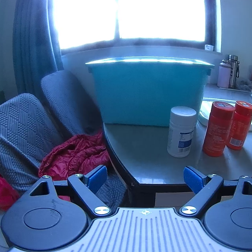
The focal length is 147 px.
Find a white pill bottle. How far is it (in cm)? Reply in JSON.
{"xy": [181, 132], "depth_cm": 27.5}
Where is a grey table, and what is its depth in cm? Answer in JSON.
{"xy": [148, 154], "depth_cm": 32.0}
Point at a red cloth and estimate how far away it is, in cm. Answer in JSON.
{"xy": [75, 154], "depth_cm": 65.1}
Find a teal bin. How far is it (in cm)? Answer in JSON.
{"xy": [148, 92], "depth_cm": 33.8}
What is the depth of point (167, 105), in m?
0.354
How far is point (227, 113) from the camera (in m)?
0.249
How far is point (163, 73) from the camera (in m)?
0.306
